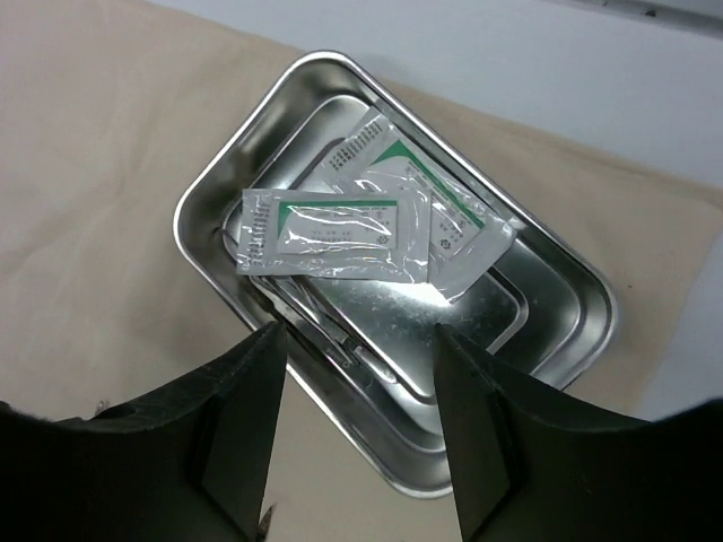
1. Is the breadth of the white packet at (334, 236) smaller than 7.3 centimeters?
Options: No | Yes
Yes
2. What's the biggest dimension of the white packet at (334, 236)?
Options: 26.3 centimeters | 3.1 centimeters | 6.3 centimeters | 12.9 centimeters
12.9 centimeters
